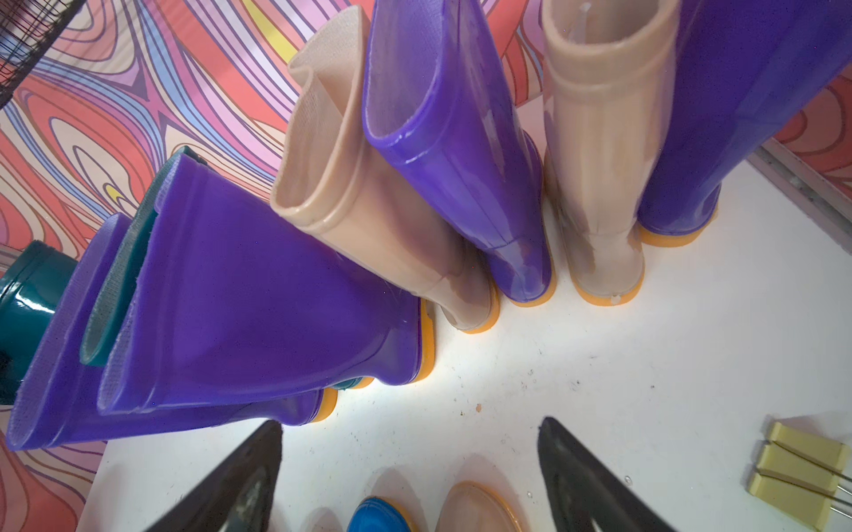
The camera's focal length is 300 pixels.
What's the remaining forward stroke to the beige rain boot at pixel 590,76?
a) 5 centimeters
b) 2 centimeters
c) 8 centimeters
d) 15 centimeters
a

Homework: in the wrist camera image, how far above or below the gripper axis is the beige rain boot at pixel 590,76?
a) 10 centimeters up
b) 10 centimeters down
a

The gripper must shift which way to line up with the beige rain boot at pixel 590,76, left or right?
a) left
b) right
b

